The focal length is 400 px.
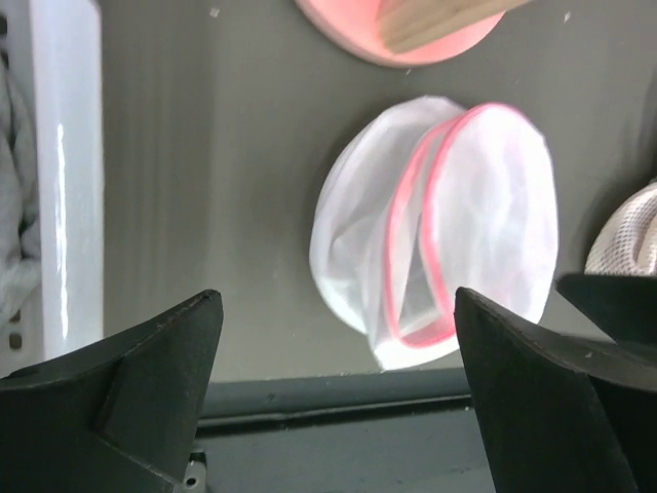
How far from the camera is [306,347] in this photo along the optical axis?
0.943ft

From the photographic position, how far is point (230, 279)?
0.842 feet

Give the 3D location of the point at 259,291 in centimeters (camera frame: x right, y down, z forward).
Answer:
(-4.9, 2.9, 26.5)

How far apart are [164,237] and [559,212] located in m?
0.329

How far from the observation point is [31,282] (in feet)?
0.563

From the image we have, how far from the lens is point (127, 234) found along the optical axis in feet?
0.749

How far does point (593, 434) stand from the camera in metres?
0.067

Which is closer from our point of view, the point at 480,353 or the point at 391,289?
the point at 480,353

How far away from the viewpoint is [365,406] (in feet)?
1.077

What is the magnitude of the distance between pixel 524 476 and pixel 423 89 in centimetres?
25.0

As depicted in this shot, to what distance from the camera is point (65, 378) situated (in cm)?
7.0

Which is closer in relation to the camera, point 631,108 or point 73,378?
point 73,378

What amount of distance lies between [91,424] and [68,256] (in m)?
0.075

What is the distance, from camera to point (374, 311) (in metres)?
0.224

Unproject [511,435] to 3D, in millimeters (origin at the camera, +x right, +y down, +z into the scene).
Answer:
(45, 47, 100)

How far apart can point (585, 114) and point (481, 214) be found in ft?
0.578

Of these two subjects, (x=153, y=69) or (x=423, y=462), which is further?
(x=423, y=462)
